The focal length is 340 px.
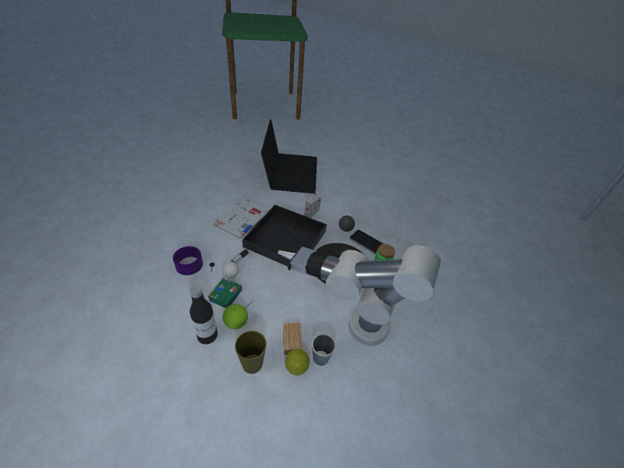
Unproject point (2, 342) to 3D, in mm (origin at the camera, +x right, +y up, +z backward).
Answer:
(-875, -306, -969)

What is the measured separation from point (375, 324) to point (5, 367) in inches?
40.13

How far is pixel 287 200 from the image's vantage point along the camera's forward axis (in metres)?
1.53

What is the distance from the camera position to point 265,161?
147.8 centimetres

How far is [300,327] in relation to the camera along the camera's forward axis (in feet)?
3.54

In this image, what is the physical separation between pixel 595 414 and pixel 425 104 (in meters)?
2.03

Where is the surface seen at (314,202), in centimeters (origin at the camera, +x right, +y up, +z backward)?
(1.1, 13.1, -141.7)

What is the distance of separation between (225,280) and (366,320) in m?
0.48

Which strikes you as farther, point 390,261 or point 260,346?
point 260,346

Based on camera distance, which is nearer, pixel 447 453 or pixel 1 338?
pixel 447 453

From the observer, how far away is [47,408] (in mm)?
859

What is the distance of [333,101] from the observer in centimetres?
232.9

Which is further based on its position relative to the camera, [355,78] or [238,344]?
[355,78]

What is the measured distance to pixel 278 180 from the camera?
160.7cm

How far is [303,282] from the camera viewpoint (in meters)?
1.21

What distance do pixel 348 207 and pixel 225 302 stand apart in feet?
2.32

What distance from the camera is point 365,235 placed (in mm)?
1395

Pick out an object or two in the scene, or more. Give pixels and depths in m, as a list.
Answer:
- book [241,218]: 1.405 m
- block [292,337]: 1.018 m
- ball [346,223]: 1.366 m
